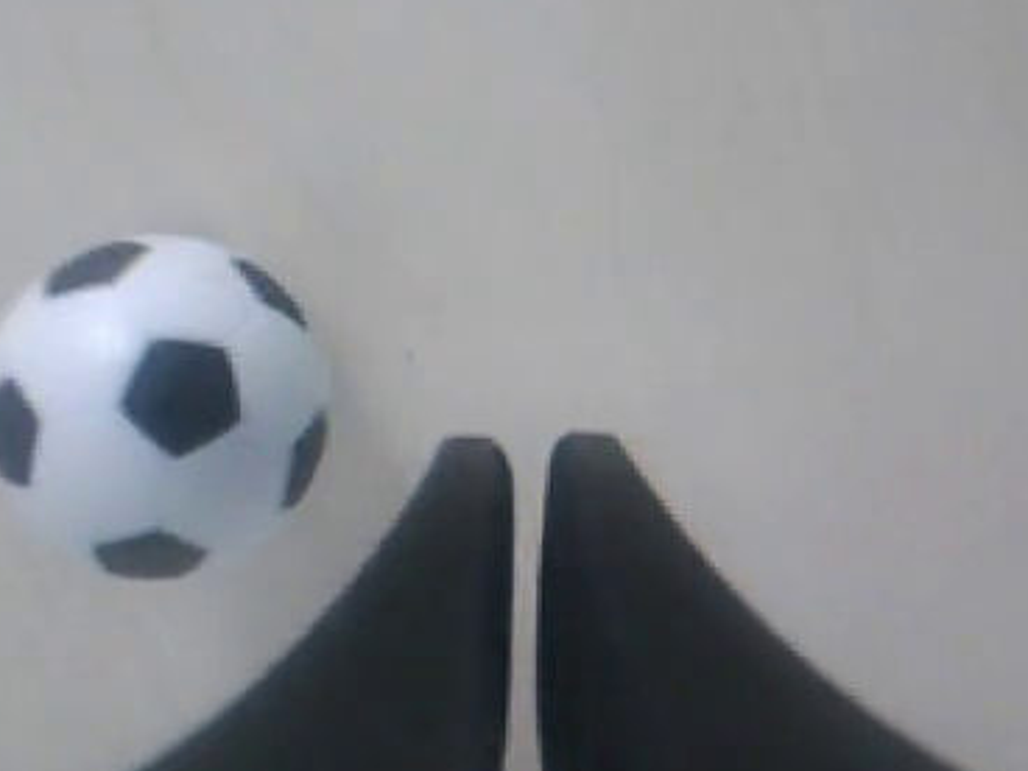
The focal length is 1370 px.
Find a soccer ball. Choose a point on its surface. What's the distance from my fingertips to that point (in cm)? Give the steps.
Where the fingertips would meet: at (550, 603), depth ≈ 12.0 cm
Soccer ball: at (155, 406), depth ≈ 12.7 cm
Ahead = object depth − fingertip depth = 12.7 − 12.0 = 0.7 cm
Right of the fingertips ≈ -3.6 cm
Down from the fingertips ≈ -1.6 cm
Distance = √(ahead² + right² + down²) = √(0.7² + (-3.6)² + (-1.6)²) = 4.0 cm
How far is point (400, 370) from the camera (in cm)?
15.8
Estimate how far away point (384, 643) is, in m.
0.080
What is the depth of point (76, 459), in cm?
12.6
